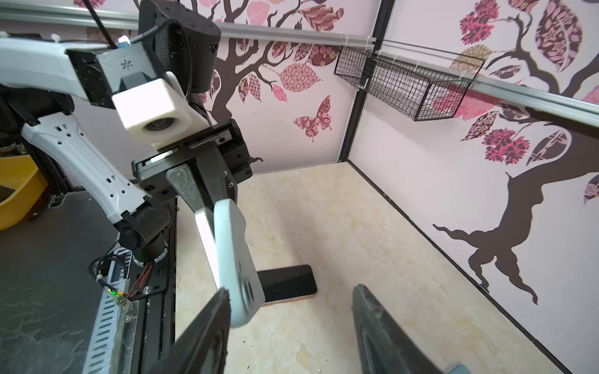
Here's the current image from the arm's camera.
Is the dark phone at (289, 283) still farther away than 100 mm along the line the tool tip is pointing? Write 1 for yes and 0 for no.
1
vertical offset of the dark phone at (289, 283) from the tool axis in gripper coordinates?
down 336 mm
